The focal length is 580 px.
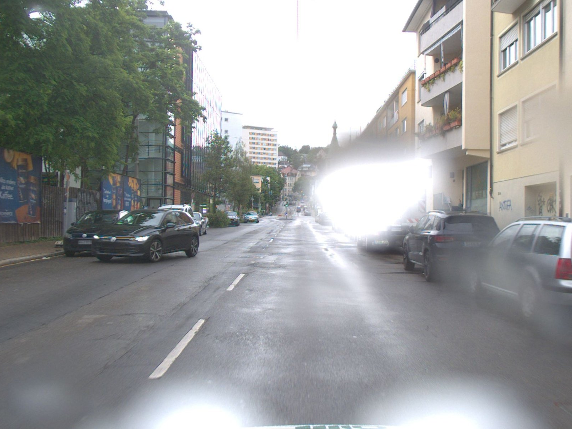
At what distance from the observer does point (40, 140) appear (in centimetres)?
1998

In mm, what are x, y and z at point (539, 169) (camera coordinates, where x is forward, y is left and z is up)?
(18705, -8358, 1398)

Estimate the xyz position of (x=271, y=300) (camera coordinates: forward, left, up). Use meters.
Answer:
(9.99, 0.25, -1.41)

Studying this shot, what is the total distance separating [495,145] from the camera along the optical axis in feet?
75.0

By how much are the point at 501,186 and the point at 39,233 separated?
18328mm

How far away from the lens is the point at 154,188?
171ft

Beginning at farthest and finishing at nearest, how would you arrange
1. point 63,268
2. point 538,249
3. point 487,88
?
1. point 487,88
2. point 63,268
3. point 538,249

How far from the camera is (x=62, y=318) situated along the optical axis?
827cm

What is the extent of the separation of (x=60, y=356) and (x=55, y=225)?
20212mm

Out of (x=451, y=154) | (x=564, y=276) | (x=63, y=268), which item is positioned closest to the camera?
(x=564, y=276)

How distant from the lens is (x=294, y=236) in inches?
1281

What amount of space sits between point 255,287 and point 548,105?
1219 centimetres

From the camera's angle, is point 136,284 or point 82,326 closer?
point 82,326

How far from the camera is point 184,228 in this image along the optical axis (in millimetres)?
18080

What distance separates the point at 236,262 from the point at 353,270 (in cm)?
343

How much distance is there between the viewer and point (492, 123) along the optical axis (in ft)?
75.6

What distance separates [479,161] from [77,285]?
2275cm

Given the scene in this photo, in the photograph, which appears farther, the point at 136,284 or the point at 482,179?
the point at 482,179

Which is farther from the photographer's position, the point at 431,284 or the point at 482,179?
the point at 482,179

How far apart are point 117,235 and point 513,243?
35.4ft

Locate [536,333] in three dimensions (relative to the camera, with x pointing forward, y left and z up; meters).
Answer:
(7.39, -3.26, -1.47)

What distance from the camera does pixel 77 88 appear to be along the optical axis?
2037cm

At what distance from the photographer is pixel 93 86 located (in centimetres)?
2149
